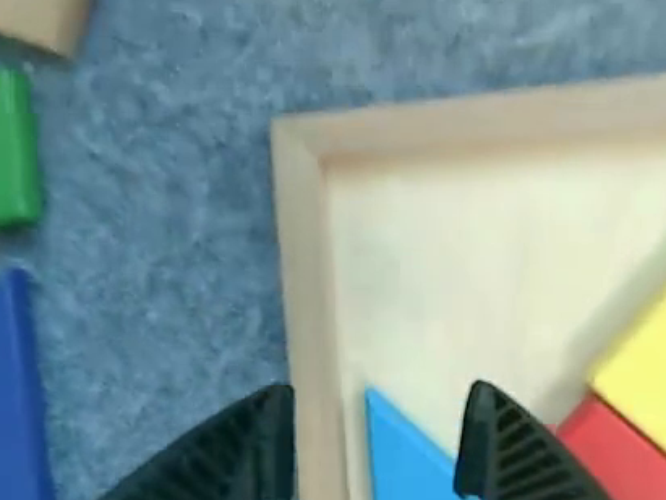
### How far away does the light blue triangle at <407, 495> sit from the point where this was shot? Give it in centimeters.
15.3cm

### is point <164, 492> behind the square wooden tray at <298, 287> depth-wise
no

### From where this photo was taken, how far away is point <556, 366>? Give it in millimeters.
155mm

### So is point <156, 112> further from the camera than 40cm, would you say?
no

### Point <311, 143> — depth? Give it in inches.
6.3in

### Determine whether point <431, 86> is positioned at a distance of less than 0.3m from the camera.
yes

